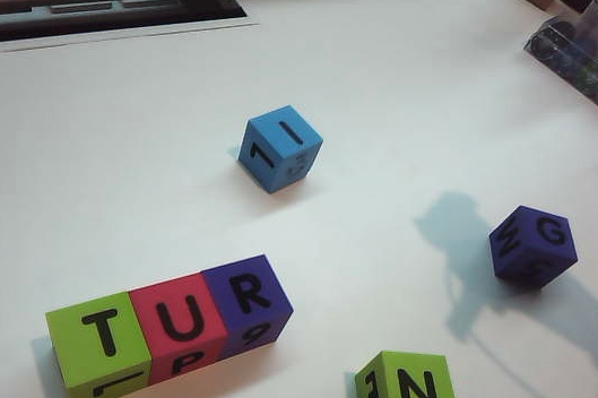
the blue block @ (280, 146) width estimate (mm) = 78
